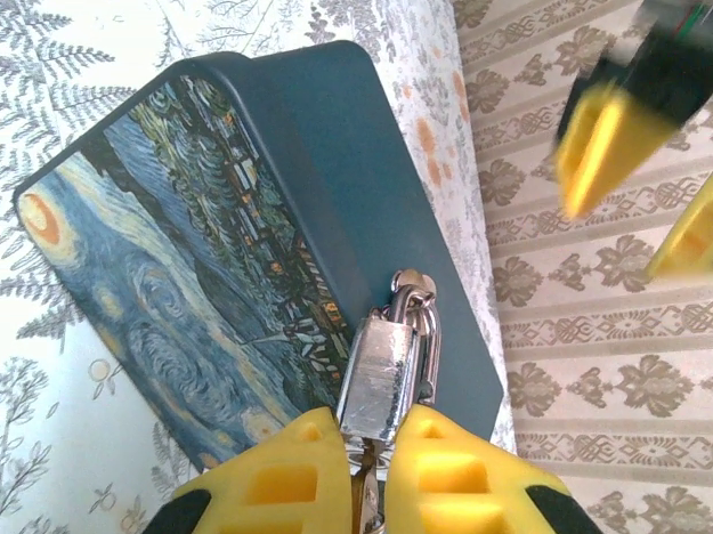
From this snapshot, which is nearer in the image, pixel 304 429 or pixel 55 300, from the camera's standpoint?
pixel 304 429

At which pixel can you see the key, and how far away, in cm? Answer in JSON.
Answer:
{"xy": [366, 495], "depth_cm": 8.6}

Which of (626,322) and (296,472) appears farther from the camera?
(626,322)

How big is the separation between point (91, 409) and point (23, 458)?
1.03 inches

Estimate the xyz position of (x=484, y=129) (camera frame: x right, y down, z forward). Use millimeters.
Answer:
(186, -200, 646)

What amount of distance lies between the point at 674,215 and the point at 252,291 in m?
0.55

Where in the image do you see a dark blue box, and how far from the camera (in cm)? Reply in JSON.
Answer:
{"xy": [334, 142], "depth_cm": 12.7}

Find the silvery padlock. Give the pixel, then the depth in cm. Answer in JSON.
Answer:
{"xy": [386, 358], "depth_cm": 9.1}

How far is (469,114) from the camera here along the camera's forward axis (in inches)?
26.09

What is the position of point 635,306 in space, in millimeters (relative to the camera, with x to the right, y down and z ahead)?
(327, 46, 514)

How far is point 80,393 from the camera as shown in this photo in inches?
6.97

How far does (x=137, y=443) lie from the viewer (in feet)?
0.63

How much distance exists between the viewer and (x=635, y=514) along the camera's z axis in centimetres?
49.4

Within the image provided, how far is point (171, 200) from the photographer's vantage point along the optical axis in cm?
12.3

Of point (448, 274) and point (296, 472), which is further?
point (448, 274)

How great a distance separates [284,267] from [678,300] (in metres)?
0.54

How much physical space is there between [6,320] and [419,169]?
1.264 feet

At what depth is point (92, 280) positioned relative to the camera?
6.42 inches

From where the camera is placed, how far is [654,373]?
1.631 ft

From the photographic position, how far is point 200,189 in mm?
116
